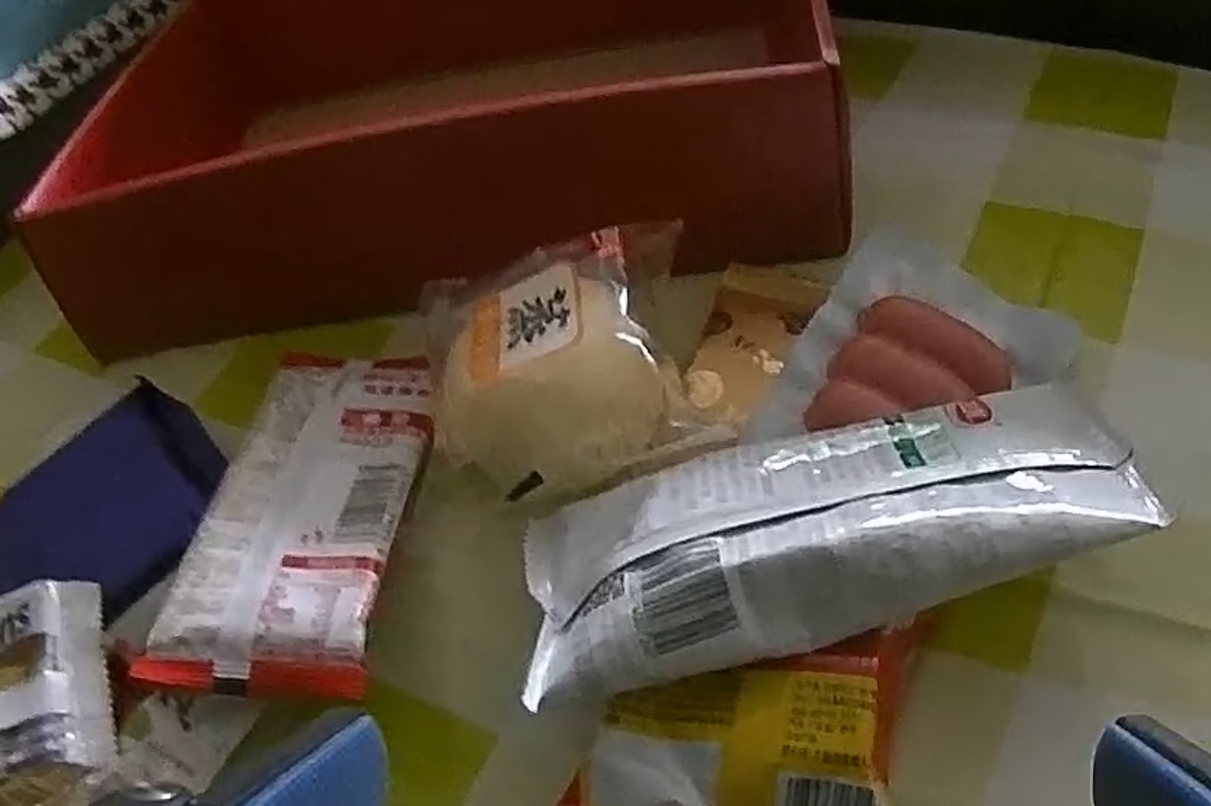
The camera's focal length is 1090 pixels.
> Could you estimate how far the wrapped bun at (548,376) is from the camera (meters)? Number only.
0.263
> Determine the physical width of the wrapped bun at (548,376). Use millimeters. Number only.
60
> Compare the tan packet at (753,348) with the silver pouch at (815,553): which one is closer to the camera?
silver pouch
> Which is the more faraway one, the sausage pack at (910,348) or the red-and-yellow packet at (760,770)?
sausage pack
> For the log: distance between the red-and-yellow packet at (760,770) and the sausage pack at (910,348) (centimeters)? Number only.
12.6
